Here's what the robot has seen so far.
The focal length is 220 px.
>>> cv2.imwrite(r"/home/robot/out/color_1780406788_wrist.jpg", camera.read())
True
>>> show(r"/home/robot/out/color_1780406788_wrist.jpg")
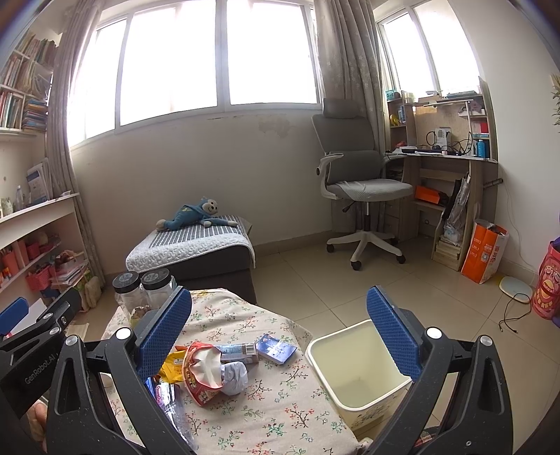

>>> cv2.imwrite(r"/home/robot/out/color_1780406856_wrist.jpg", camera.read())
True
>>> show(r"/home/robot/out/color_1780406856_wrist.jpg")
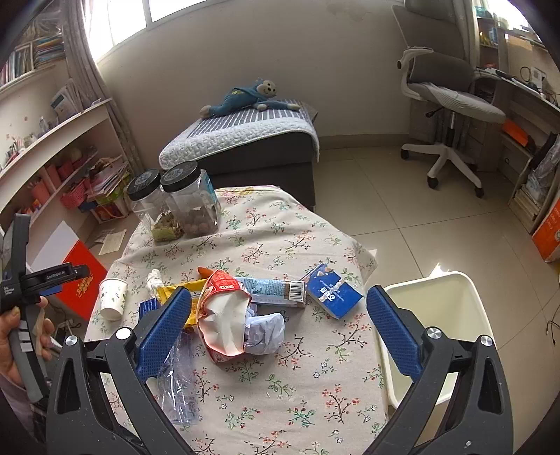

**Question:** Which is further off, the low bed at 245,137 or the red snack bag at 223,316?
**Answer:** the low bed

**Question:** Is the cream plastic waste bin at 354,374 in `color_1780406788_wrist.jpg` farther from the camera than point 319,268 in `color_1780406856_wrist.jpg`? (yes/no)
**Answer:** yes

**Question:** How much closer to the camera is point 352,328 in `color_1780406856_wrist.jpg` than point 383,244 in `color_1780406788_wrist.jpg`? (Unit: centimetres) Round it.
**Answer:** 103 cm

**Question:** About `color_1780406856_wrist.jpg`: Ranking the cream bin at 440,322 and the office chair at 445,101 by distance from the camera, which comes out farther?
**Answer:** the office chair

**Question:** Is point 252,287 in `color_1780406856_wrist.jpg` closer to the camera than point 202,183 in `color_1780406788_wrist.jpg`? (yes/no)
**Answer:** yes

